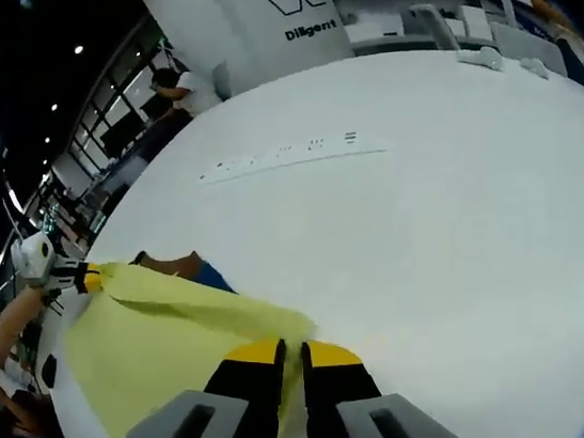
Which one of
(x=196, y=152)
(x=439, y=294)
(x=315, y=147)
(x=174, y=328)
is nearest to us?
(x=439, y=294)

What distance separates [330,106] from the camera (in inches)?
13.29

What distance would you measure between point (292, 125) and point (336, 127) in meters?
0.09

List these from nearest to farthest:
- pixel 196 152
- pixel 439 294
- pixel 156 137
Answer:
pixel 439 294, pixel 196 152, pixel 156 137

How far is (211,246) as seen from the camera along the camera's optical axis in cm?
21.4

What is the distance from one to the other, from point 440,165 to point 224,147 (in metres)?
0.35

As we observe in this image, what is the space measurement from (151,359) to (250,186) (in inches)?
8.35

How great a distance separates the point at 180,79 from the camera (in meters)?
1.43

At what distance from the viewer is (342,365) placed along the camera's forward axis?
0.07 meters

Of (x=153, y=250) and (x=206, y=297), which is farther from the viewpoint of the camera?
(x=153, y=250)

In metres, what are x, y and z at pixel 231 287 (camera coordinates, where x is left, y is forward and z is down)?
(0.048, 0.168, 0.054)

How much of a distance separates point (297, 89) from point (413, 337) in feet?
1.84

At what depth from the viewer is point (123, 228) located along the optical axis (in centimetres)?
39.4

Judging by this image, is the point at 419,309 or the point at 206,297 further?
the point at 206,297

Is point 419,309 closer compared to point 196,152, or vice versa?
point 419,309

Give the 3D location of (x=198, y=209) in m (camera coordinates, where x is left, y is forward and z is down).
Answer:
(0.122, 0.276, -0.013)

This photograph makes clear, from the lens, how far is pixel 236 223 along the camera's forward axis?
221mm

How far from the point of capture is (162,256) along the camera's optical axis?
241 millimetres

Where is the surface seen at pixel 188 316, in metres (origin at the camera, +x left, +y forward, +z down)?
(0.086, 0.159, 0.079)

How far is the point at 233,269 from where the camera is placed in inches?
7.12

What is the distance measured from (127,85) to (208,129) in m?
3.89

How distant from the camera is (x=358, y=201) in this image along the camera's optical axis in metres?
0.18

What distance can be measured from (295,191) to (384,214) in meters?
0.09
